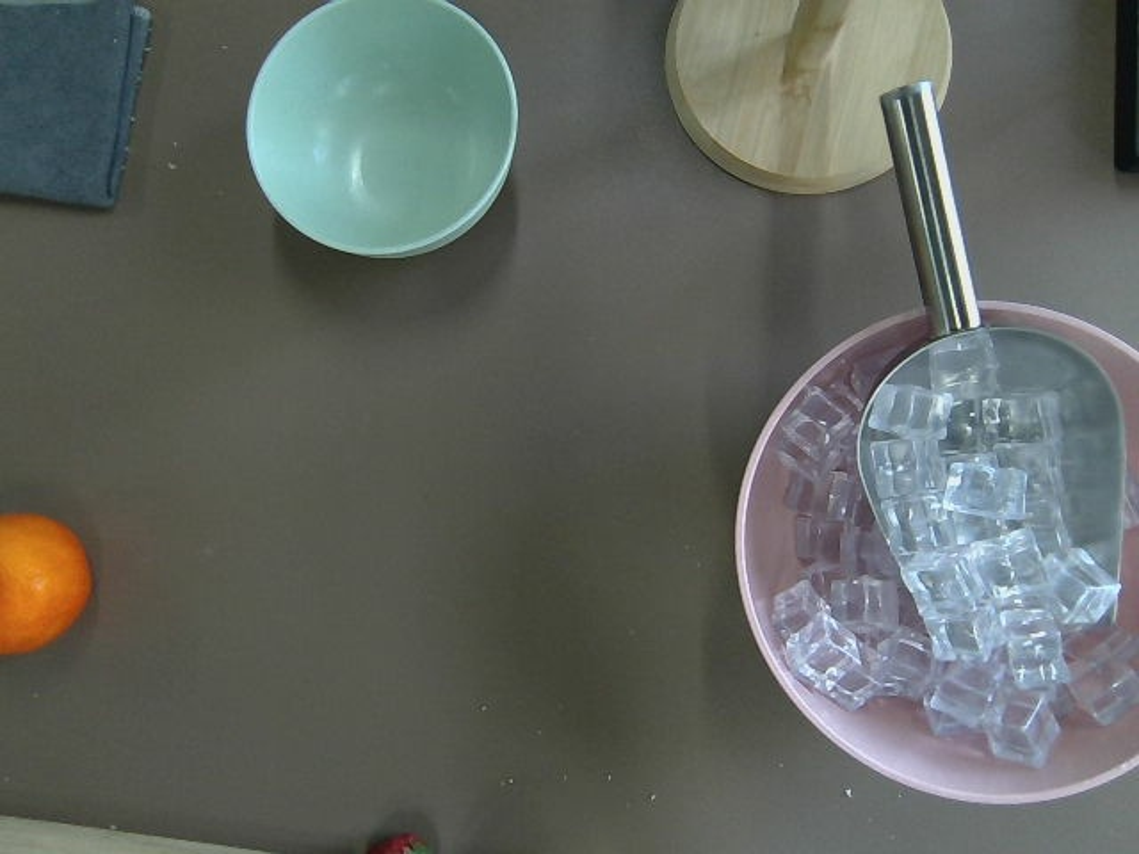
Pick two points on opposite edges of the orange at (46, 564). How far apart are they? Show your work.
Physical size ≈ 6.4 cm
Endpoints: (46, 518), (46, 644)
Size in pixels = 644 - 518 = 126 px
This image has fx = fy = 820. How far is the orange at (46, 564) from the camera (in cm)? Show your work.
Distance = focal length * physical size / size in pixels = 820 * 6.4 / 126 = 41.7 cm
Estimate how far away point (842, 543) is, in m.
0.387
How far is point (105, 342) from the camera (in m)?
0.461
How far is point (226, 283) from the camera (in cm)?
45.9
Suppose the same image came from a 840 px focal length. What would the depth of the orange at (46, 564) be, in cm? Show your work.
Distance = focal length * physical size / size in pixels = 840 * 6.4 / 126 = 42.7 cm
